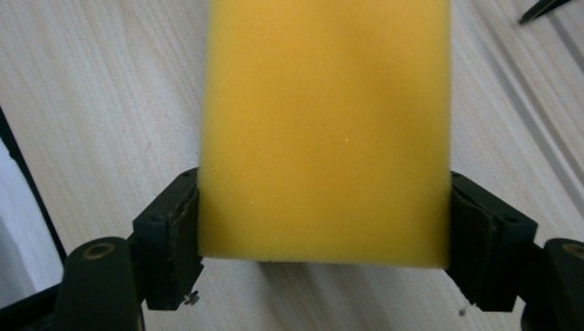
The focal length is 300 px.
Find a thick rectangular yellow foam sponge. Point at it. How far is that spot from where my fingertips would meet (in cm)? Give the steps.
Where the fingertips would meet: at (315, 182), depth ≈ 11.2 cm
Thick rectangular yellow foam sponge: at (325, 174), depth ≈ 7.6 cm
Forward = object depth - fingertip depth = 7.6 - 11.2 = -3.6 cm
Right of the fingertips ≈ 0.0 cm
Down from the fingertips ≈ -0.4 cm
Distance = √(forward² + right² + down²) = √((-3.6)² + 0.0² + (-0.4)²) = 3.6 cm
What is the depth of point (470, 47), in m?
0.14
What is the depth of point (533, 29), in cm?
13.8
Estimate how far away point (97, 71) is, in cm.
13.6
